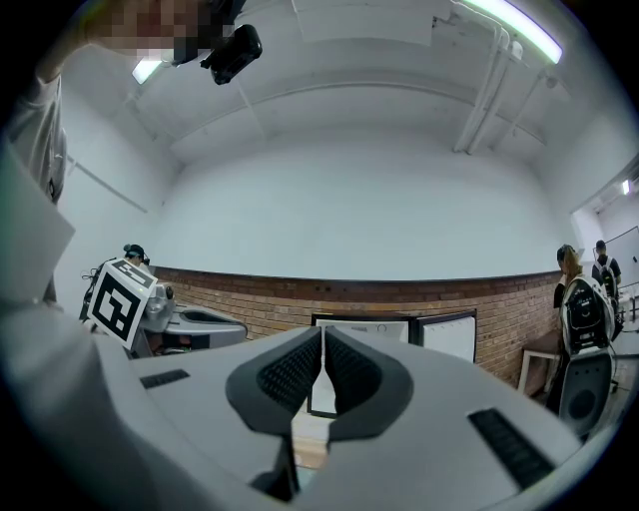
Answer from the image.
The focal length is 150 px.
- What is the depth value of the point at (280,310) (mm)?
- 1036 millimetres
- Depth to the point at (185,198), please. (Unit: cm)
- 146.1 centimetres
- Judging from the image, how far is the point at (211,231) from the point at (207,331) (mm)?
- 1409 millimetres
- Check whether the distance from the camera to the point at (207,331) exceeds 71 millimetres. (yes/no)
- yes
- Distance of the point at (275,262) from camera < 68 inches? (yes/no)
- yes
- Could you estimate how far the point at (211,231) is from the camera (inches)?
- 47.2 inches
